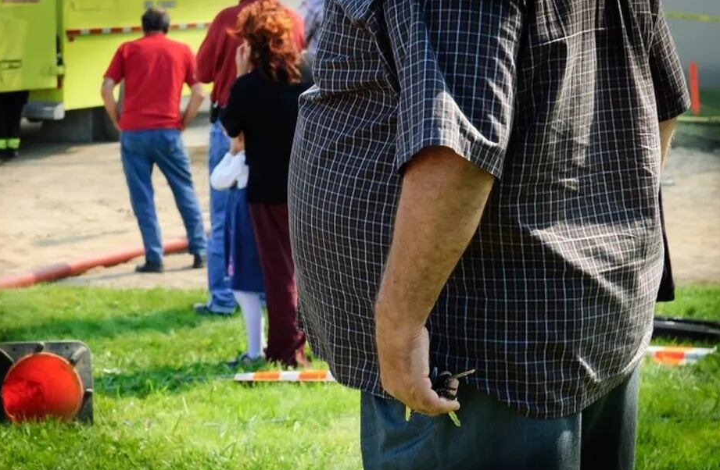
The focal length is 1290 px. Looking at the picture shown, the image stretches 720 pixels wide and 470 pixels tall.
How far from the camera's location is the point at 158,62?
9.27 meters

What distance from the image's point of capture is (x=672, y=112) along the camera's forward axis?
2.72m

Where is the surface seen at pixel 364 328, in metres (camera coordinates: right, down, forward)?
(0.01, 0.18, 2.43)

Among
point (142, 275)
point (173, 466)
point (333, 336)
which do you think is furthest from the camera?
point (142, 275)

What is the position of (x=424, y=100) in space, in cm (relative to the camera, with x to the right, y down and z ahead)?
(11, -22, 214)

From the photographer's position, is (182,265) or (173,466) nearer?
(173,466)

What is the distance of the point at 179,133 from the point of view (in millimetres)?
9385

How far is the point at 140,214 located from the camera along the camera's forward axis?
30.4 ft

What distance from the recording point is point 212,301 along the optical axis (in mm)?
7734

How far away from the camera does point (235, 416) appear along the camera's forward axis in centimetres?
518

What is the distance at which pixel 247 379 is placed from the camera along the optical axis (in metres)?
5.91

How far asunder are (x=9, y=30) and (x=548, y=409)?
11101 mm

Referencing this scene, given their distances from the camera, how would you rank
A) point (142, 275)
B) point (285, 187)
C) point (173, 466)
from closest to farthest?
point (173, 466) < point (285, 187) < point (142, 275)

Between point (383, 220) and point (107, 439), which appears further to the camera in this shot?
point (107, 439)

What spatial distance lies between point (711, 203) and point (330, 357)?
908cm

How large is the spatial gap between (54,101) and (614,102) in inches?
453

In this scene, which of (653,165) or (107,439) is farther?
(107,439)

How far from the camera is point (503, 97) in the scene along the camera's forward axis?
2.16m

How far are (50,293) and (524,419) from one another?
21.0 ft

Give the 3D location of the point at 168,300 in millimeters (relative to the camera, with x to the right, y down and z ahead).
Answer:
(-1210, 412, 8158)

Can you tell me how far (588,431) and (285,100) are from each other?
3493 millimetres

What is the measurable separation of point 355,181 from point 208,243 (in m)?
5.42

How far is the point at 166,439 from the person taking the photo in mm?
4641
